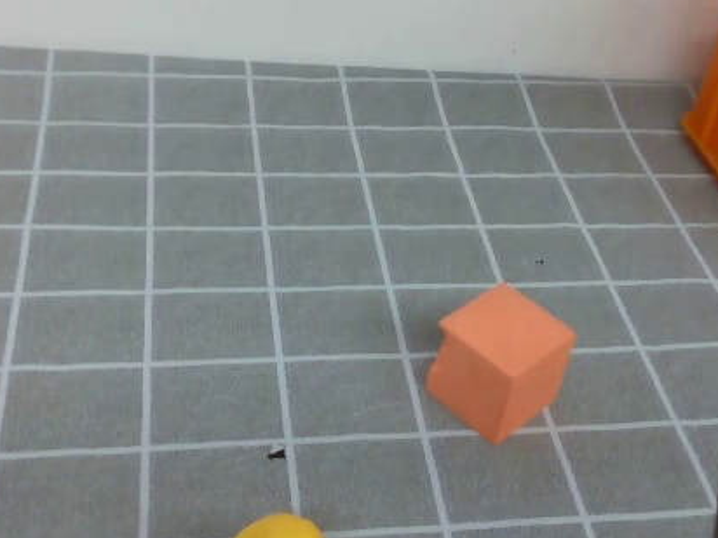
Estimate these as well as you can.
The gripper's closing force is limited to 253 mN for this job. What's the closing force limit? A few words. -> 253 mN
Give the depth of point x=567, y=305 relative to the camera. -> Around 47.3 cm.
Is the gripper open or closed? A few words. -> Can't tell from this view
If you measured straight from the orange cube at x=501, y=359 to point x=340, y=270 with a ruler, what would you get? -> Around 11.1 cm.
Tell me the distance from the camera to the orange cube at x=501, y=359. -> Around 38.8 cm.
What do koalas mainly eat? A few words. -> Eucalyptus leaves
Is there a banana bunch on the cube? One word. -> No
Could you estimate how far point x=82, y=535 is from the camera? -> Around 35.9 cm.
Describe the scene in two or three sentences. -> A gray surface with a grid of white lines holds an orange-pink cube right of center. A rounded yellow object is partly visible at the bottom edge, and part of an orange object shows at the upper right. A plain whitish area lies beyond the far edge of the grid.
